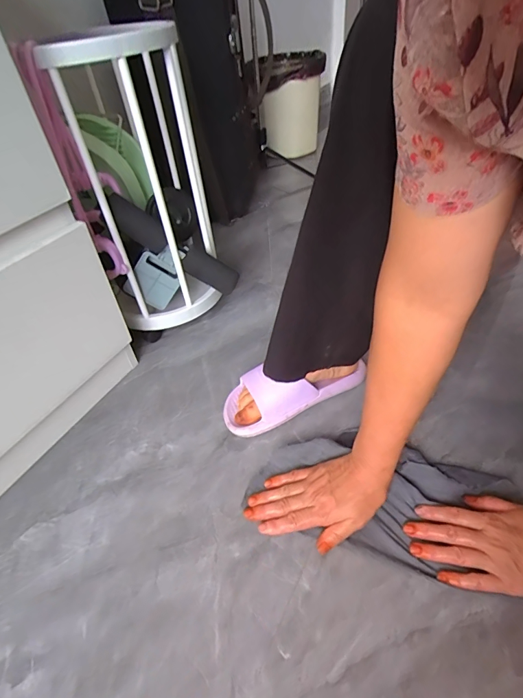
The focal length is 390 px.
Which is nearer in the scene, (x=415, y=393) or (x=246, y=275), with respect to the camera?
(x=415, y=393)

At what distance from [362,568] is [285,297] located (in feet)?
1.06

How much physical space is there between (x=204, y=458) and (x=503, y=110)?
50.8 centimetres

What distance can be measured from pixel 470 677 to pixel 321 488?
0.709 ft

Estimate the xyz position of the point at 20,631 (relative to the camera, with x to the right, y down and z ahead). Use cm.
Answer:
(-26.6, 31.1, 42.8)

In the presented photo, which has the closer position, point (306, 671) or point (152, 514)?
point (306, 671)

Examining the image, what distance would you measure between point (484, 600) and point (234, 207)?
3.338ft

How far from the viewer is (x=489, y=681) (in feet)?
1.19

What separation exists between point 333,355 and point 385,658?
13.37 inches

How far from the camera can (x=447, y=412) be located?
23.17 inches

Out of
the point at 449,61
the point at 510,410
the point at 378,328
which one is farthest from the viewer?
the point at 510,410

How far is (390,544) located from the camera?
0.45 m

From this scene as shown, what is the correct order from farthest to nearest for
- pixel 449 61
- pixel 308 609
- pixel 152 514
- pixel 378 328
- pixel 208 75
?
pixel 208 75, pixel 152 514, pixel 308 609, pixel 378 328, pixel 449 61

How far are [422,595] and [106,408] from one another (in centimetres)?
51.6

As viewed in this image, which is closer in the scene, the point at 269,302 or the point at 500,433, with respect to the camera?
the point at 500,433

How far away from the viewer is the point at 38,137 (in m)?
0.45

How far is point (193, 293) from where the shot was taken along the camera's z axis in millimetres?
752

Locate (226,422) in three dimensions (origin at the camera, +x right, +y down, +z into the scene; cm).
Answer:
(-5.3, 11.1, 58.5)

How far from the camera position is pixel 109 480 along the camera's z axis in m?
0.55

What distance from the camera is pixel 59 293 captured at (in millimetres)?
544

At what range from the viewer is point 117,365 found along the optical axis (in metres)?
0.68

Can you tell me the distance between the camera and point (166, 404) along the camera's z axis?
644 mm

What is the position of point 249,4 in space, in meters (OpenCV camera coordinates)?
(-0.032, -0.930, 1.050)
